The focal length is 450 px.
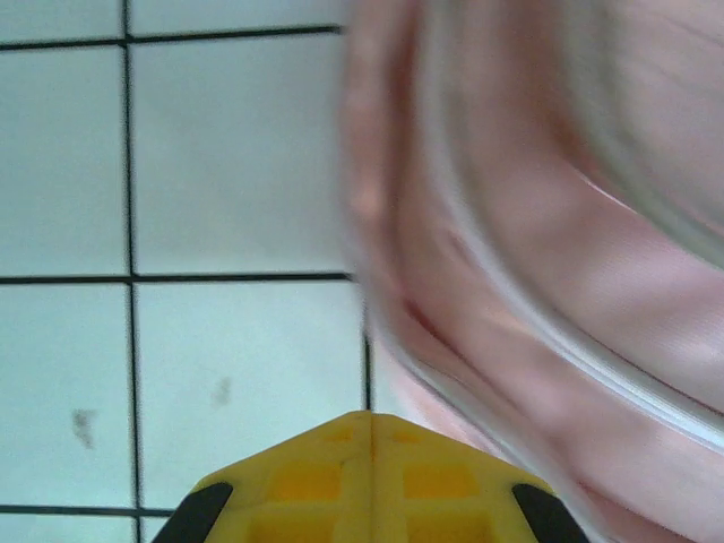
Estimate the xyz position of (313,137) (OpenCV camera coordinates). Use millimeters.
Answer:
(-19, -55, 180)

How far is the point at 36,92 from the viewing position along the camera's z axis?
0.190 m

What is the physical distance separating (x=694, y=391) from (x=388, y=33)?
0.183 m

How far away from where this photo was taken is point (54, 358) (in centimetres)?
19.2

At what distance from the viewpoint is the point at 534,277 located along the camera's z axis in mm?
173

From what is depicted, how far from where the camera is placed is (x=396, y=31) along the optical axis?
0.175 metres

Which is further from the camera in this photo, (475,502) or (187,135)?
(187,135)

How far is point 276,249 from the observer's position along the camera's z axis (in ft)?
0.600

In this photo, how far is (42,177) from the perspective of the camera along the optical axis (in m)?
0.191

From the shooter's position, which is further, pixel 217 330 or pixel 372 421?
pixel 217 330

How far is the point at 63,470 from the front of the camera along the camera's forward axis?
193 mm

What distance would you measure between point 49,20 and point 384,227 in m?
0.168

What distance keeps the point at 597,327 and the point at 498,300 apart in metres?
0.039

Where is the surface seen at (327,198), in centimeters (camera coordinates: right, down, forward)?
(-1.3, -3.0, 18.0)

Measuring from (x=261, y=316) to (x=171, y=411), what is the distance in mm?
57

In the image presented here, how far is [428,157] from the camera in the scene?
0.564ft

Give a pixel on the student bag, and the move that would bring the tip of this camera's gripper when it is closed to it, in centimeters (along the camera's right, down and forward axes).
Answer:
[543, 226], offset (6.9, -5.2, 7.8)

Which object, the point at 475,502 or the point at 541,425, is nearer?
the point at 475,502
